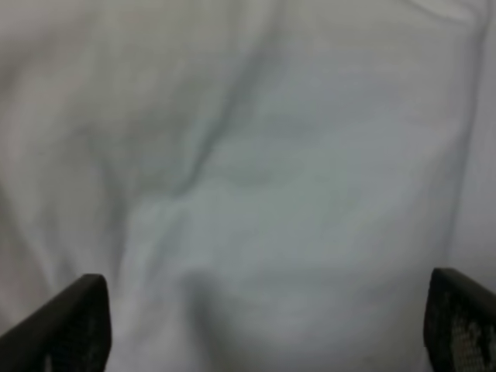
1. fingertips to the white cloth located at <256, 170> under 3.1 centimetres?
[A] No [B] Yes
[A] No
